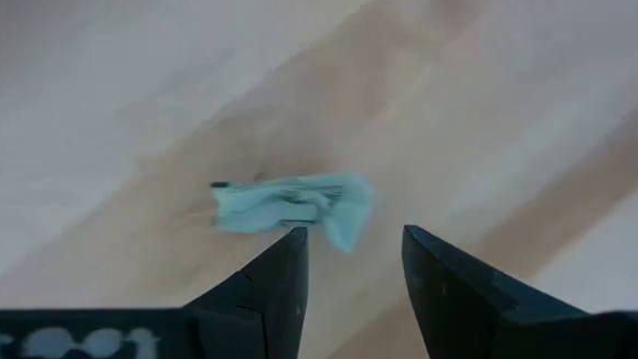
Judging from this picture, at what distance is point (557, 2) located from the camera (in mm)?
148

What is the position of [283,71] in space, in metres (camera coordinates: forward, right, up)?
(0.138, -0.014, 0.042)

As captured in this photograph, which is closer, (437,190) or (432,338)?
(432,338)

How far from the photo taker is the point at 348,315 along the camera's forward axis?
0.466 ft

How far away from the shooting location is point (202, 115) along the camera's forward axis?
0.14 metres

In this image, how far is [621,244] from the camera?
6.02 inches

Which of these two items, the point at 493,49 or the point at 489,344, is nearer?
the point at 489,344

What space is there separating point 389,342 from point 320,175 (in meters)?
0.07

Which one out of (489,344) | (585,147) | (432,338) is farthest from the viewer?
(585,147)

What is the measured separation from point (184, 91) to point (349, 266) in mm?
92

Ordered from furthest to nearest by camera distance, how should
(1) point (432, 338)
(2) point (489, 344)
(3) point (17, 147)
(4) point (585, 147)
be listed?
(4) point (585, 147)
(3) point (17, 147)
(1) point (432, 338)
(2) point (489, 344)

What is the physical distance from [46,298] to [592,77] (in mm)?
235

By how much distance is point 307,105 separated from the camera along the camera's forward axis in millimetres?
139

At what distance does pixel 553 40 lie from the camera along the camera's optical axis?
14.8 cm

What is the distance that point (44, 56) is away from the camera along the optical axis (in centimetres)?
13.0

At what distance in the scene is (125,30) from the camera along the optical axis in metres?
0.13

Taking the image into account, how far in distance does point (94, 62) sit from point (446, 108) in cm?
13.5

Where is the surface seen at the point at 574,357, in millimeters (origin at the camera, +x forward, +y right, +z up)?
(42, 31, -22)

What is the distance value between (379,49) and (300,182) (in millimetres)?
62

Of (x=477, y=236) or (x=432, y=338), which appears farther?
(x=477, y=236)

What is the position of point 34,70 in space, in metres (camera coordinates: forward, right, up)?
(0.130, -0.102, 0.039)

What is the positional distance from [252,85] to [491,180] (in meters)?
0.10

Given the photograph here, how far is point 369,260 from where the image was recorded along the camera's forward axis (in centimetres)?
14.2
